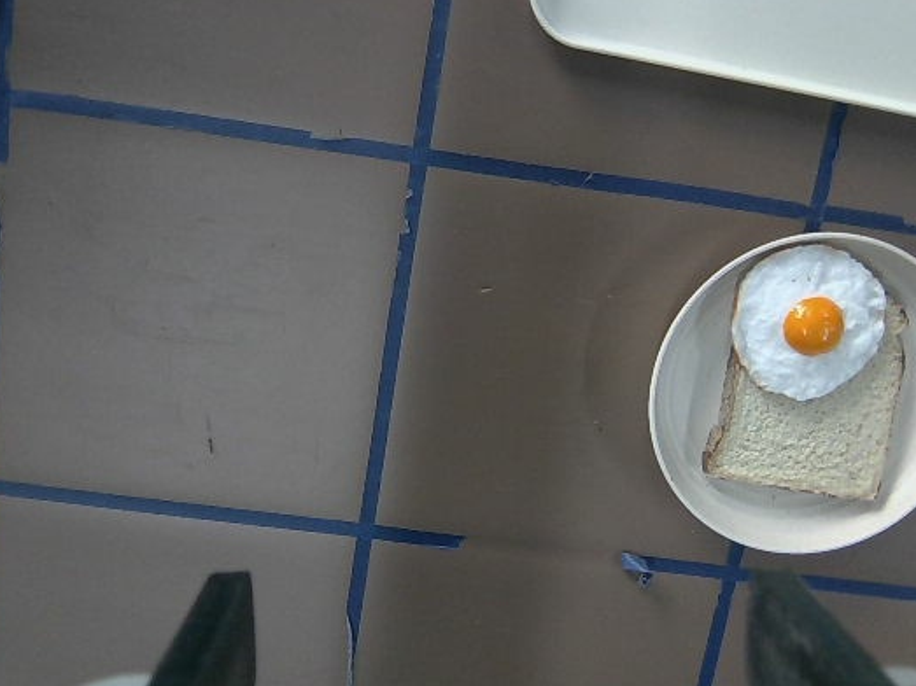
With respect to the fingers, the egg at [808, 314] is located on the right.
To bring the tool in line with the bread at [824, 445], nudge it right.
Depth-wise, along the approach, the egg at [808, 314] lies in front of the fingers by 31 cm.
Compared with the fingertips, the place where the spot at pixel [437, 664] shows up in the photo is lower.
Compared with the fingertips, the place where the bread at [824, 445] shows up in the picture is higher.
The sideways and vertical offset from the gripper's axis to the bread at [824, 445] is 23 cm to the right and 7 cm down.
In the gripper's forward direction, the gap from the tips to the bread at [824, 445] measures 33 cm.
